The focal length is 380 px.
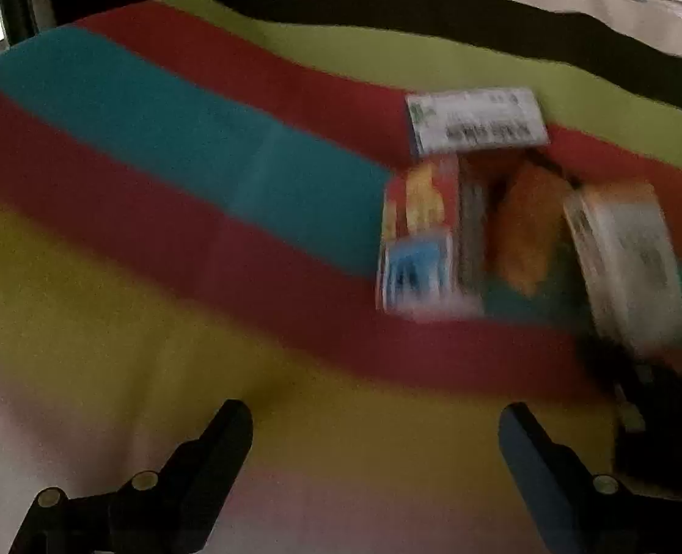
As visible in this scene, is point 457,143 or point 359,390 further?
point 457,143

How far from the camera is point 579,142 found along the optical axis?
0.623 feet

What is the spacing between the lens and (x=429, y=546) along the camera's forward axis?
0.10 meters

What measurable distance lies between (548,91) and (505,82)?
0.03m

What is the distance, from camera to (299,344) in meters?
0.14

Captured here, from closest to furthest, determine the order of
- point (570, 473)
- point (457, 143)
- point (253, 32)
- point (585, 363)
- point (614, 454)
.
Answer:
point (570, 473) < point (614, 454) < point (585, 363) < point (457, 143) < point (253, 32)

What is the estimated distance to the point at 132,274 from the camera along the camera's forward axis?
12.4 centimetres

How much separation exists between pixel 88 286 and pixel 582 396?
0.632ft

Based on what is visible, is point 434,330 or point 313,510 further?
point 434,330

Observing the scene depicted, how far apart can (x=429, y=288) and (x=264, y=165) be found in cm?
9.6

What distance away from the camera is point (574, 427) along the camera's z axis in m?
0.12

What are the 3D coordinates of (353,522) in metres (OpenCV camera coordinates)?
(0.003, 0.081, 0.106)

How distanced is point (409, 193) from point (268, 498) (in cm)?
12.7

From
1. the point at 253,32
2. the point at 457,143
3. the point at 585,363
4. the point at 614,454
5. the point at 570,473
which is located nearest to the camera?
the point at 570,473

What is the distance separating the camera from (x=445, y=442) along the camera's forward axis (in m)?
0.12

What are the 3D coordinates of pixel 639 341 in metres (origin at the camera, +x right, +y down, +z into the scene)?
(0.116, 0.024, 0.111)

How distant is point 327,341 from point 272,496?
0.06 m

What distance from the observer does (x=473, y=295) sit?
12.8 cm

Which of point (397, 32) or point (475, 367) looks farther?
point (397, 32)

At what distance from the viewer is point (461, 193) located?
0.454 ft

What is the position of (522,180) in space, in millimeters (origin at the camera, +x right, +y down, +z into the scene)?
(85, -47, 160)

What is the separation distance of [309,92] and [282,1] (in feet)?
0.32

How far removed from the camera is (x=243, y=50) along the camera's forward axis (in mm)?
204
